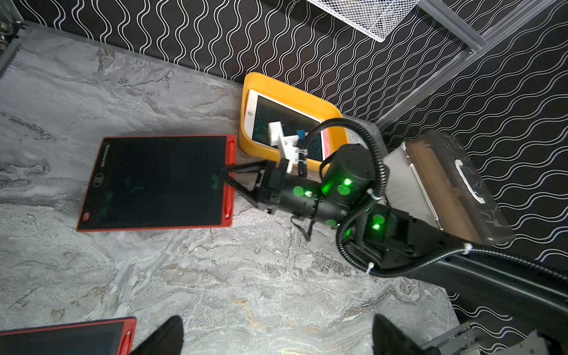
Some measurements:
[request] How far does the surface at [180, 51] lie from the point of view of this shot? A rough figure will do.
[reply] 54 centimetres
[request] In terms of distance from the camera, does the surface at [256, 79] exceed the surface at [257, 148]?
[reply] yes
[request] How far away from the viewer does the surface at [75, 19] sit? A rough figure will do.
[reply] 44 centimetres
